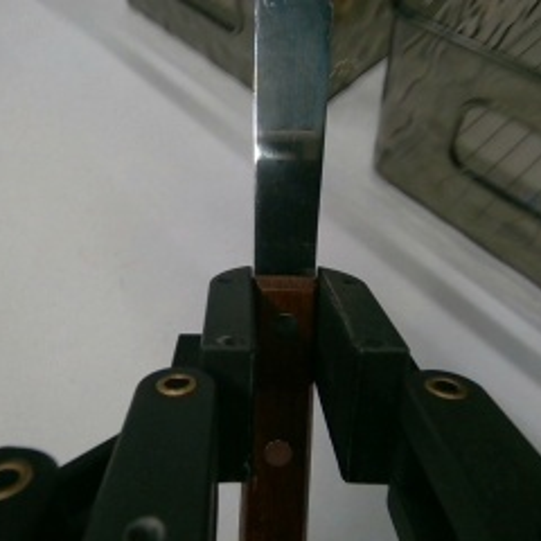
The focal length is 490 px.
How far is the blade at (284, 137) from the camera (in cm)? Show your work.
Actual size ≈ 1.2 cm
Opposite edges: (255, 137), (323, 137)
Size in pixels = 323 - 255 = 68 px
Distance = focal length × actual size / size in pixels = 490 × 1.2 / 68 = 8.6 cm
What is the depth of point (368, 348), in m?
0.069
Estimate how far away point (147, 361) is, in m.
0.183
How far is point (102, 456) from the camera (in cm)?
6.5
